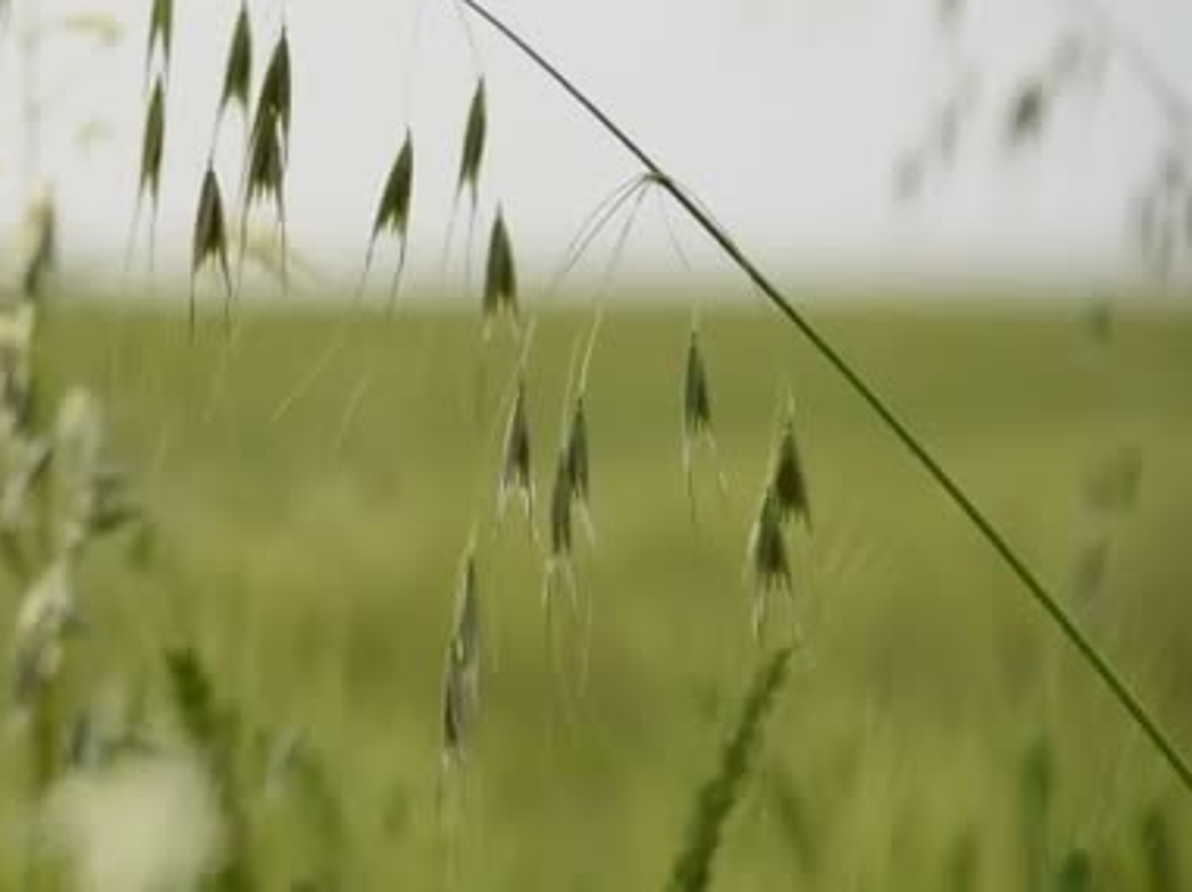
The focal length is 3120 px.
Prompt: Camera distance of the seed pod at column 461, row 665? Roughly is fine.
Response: 41 centimeters.

